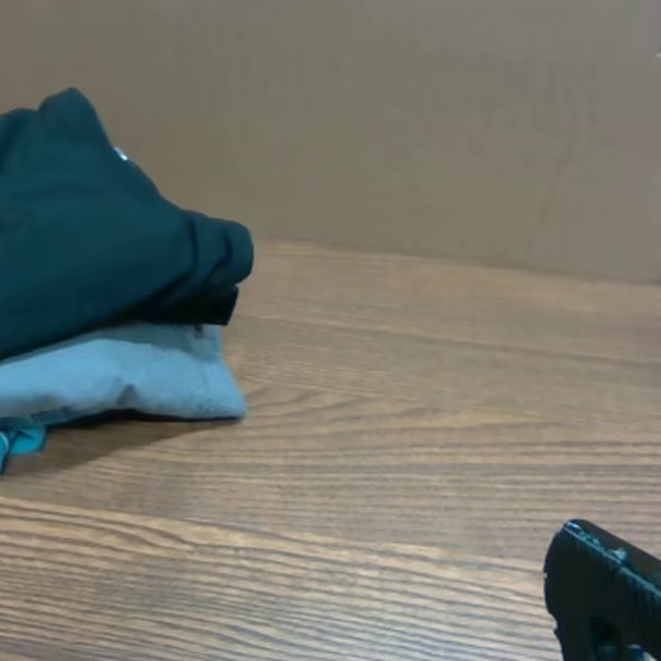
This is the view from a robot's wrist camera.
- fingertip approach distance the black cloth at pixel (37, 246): 21.4 centimetres
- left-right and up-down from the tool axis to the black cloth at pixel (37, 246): 11.6 centimetres left and 2.0 centimetres down
